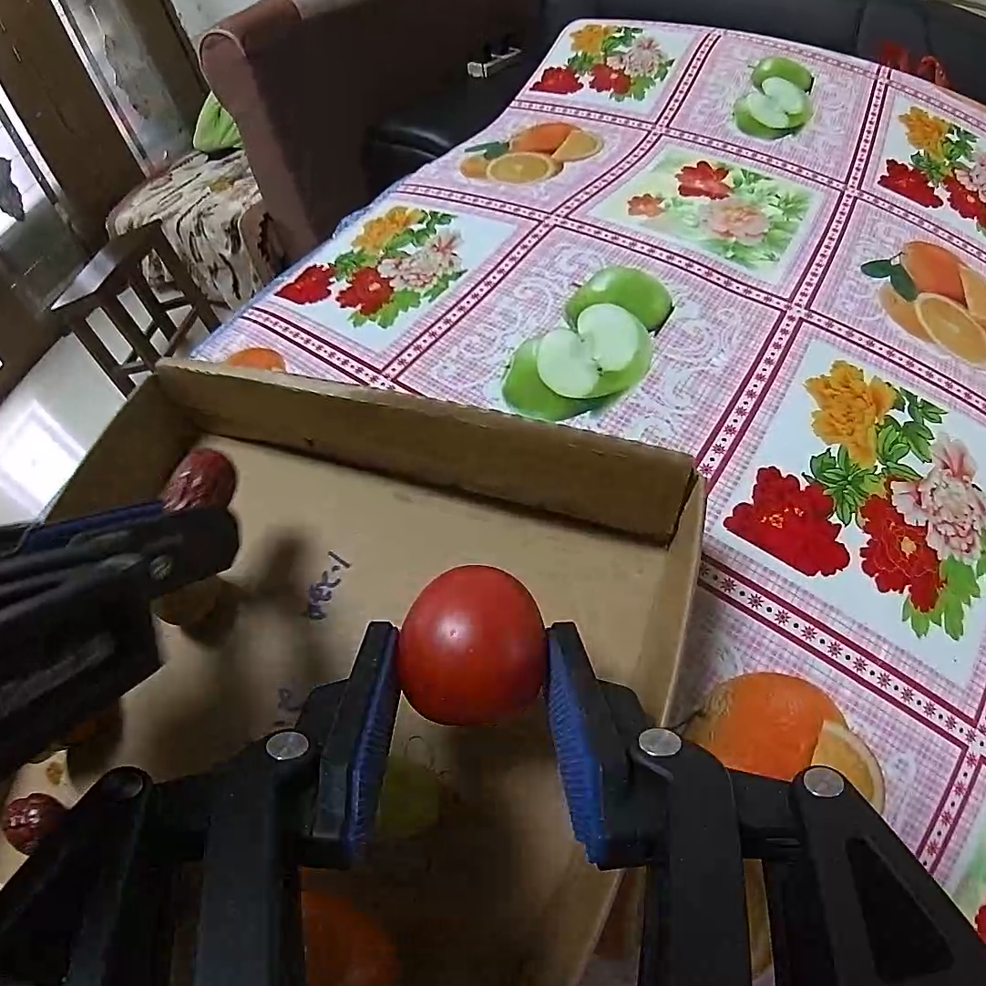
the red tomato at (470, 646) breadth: 2.9cm
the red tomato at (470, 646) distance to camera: 10.5cm
